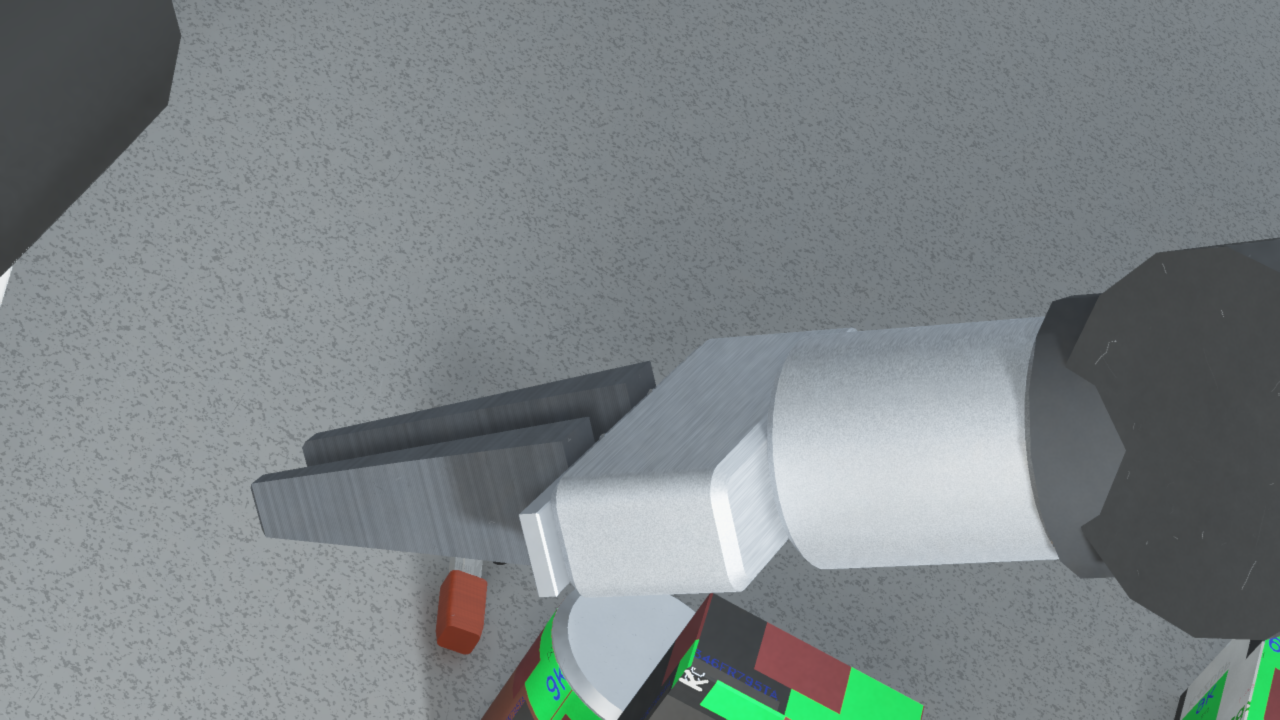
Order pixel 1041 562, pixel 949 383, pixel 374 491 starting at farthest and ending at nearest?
pixel 1041 562
pixel 374 491
pixel 949 383

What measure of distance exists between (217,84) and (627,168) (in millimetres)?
211

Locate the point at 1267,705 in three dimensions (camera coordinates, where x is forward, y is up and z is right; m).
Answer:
(1.311, -0.146, 0.265)

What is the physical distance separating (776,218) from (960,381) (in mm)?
733

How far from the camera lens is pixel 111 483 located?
1.21m

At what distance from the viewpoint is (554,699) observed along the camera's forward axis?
1.10m

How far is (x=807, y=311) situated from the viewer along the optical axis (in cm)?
148.7

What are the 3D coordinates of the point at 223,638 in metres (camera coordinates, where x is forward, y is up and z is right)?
(1.179, -0.106, -0.158)

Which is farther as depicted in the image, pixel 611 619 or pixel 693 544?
pixel 611 619

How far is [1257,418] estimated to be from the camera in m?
0.74

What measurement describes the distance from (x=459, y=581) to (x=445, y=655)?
1.20 inches

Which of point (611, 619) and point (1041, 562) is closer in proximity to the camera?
point (611, 619)

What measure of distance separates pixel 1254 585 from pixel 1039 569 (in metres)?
0.69

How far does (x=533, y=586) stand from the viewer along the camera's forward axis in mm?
1274

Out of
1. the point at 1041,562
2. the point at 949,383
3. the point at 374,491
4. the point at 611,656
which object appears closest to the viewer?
the point at 949,383

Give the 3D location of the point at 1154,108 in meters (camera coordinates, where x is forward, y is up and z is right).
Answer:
(1.767, 0.143, 0.293)

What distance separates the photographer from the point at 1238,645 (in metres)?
1.37

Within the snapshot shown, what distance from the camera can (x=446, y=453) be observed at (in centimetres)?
86.5

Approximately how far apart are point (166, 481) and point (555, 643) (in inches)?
8.01

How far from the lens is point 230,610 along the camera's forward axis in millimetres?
1190

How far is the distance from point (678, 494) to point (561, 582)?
0.147 ft

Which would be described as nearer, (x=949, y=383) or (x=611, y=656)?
(x=949, y=383)

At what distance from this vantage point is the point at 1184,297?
750mm
